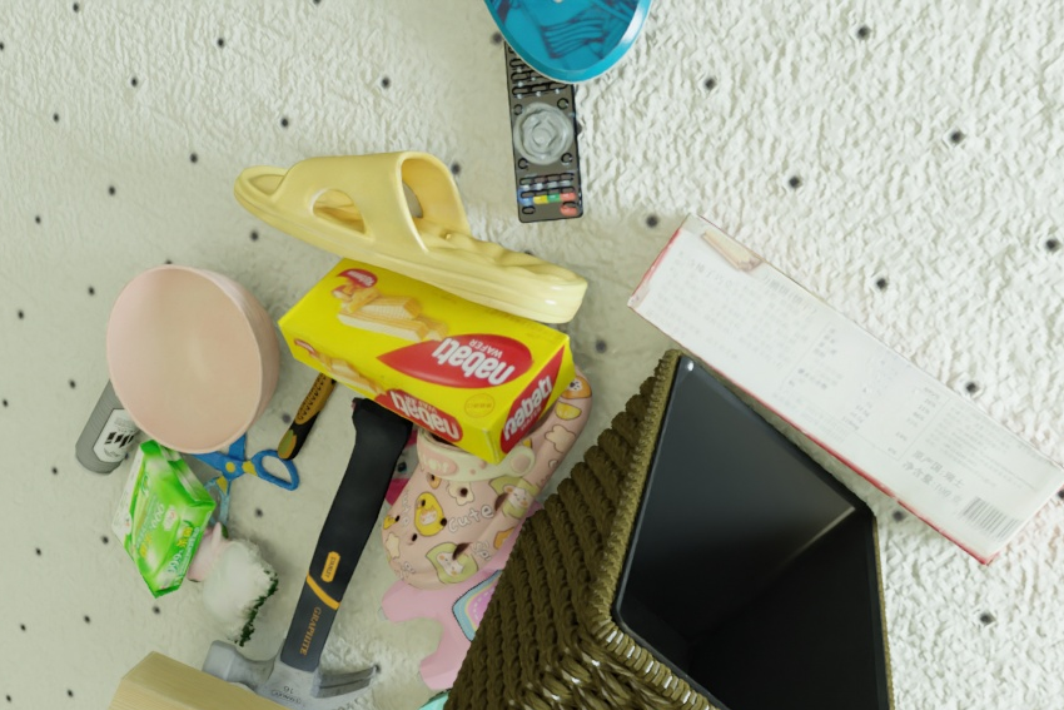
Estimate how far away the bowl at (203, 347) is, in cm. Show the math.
Opposite edges: (192, 267), (192, 453)
Real span parallel to the image plane ≈ 15.0 cm
Span in the image = 453 - 267 = 186 px
Focal length ≈ 1150 px
Distance = focal length · real span / span in the image = 1150 · 15.0 / 186 = 92.7 cm
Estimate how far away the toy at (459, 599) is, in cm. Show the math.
Opposite edges: (520, 527), (449, 688)
Real span parallel to the image plane ≈ 13.3 cm
Span in the image = √((520 - 449)² + (688 - 527)²) = 176 px
Distance = focal length · real span / span in the image = 1150 · 13.3 / 176 = 86.9 cm
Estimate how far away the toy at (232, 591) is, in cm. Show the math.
Opposite edges: (260, 548), (218, 628)
Real span parallel to the image plane ≈ 7.9 cm
Span in the image = √((260 - 218)² + (628 - 548)²) = 90 px
Distance = focal length · real span / span in the image = 1150 · 7.9 / 90 = 100.9 cm
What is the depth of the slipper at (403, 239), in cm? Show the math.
Opposite edges: (239, 174), (586, 293)
Real span parallel to the image plane ≈ 25.6 cm
Span in the image = √((586 - 239)² + (293 - 174)²) = 367 px
Distance = focal length · real span / span in the image = 1150 · 25.6 / 367 = 80.2 cm
